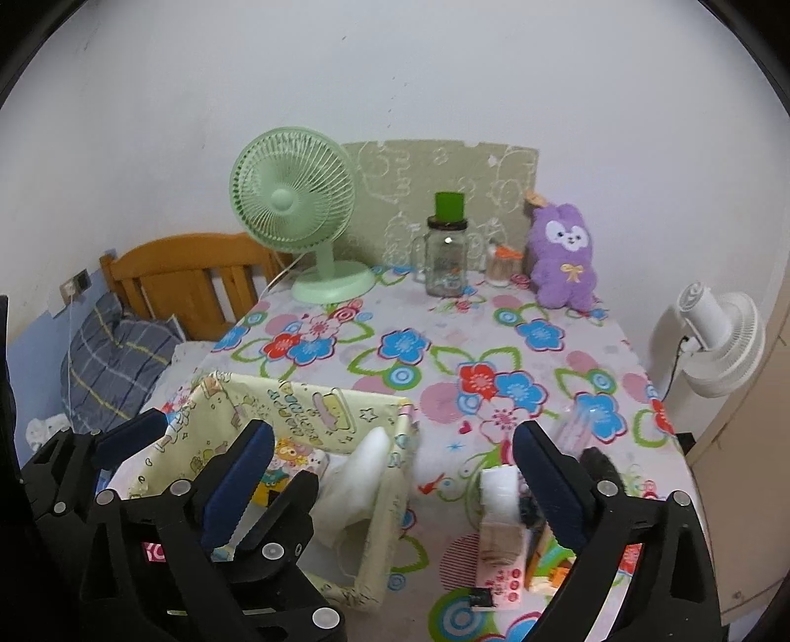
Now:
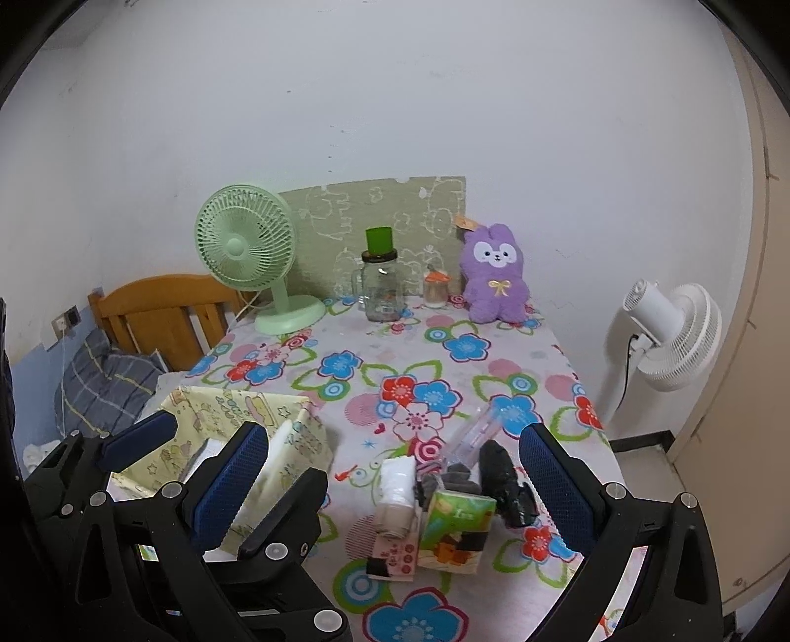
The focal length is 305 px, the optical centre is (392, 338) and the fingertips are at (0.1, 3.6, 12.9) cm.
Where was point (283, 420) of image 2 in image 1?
[369, 425]
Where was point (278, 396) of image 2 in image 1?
[362, 395]
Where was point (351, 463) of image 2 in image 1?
[437, 471]
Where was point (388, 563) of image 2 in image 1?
[494, 592]
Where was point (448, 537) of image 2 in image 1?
[565, 561]
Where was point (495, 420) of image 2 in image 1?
[588, 423]
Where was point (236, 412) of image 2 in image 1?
[296, 410]
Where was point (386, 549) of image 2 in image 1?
[491, 577]
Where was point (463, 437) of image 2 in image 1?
[563, 442]
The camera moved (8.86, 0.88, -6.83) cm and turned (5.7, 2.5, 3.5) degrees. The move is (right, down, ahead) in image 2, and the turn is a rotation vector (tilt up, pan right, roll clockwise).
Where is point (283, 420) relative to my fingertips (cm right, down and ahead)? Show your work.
Same point in image 1: (369, 425)
Lens distortion: too large to triangulate
Depth by eye ≈ 30.3 cm
Right of the camera ≈ -11.6 cm
Down from the camera ≈ 8.7 cm
Offset = (right, down, depth) - fingertips = (-11.6, 8.7, 30.3) - (0.1, 3.6, 12.9) = (-11.7, 5.1, 17.4) cm
Is that point where the fingertips would close? no
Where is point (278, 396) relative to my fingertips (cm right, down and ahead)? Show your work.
Same point in image 1: (362, 395)
Lens distortion: too large to triangulate
Depth by eye ≈ 29.5 cm
Right of the camera ≈ -11.8 cm
Down from the camera ≈ 6.0 cm
Offset = (right, down, depth) - fingertips = (-11.8, 6.0, 29.5) - (0.1, 3.6, 12.9) = (-11.9, 2.4, 16.6) cm
Is that point where the fingertips would close? no
